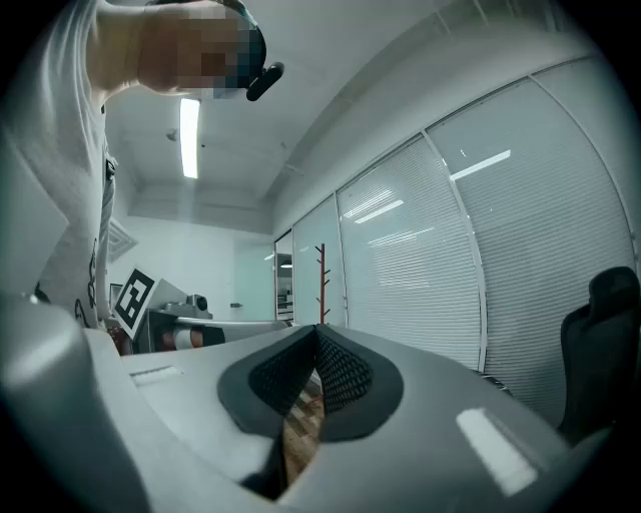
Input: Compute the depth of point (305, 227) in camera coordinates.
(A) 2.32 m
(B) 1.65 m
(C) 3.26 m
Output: A
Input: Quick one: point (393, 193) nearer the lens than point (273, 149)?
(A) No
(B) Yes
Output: B
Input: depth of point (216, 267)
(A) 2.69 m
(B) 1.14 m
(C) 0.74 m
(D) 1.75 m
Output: A
